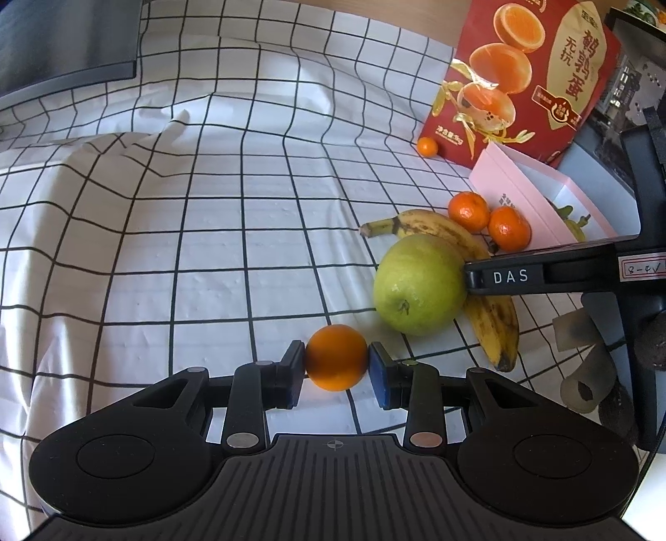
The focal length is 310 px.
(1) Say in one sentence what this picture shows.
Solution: A black robot gripper holds a small orange fruit between its jaws above a table covered with a checked cloth, with more fruit and boxes nearby.
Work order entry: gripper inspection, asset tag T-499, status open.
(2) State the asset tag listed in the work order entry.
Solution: T-499
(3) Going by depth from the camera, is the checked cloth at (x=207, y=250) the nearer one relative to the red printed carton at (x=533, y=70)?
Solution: Yes.
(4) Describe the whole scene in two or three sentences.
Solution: A white cloth with a black grid pattern covers a table, and a black two-jawed gripper reaches in from the bottom with a small orange fruit between its fingertips. Beyond it are a round green fruit, a spotted banana and a few more small orange fruits, next to a pink box and a red carton printed with orange slices. Another black mechanical arm comes in from the right, and part of a dark panel shows at the upper left.
